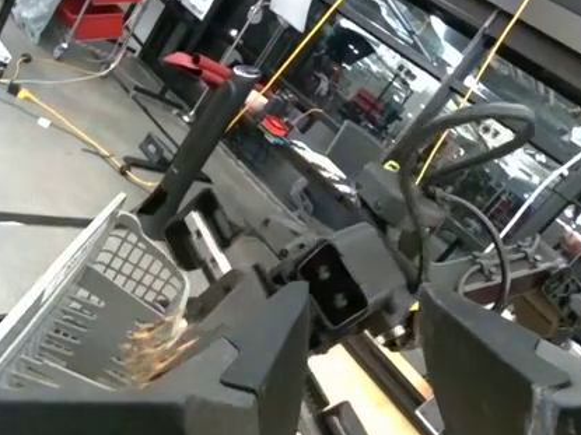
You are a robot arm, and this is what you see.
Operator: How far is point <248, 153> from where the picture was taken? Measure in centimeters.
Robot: Around 405.1cm.
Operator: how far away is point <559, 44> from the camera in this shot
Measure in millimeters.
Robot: About 2904mm from the camera.
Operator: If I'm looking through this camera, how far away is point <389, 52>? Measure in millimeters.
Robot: The camera is 3611mm from point <389, 52>.
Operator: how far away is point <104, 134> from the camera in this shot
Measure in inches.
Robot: The depth is 121.5in.
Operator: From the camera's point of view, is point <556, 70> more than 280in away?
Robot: No.
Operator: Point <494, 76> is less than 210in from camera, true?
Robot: Yes.
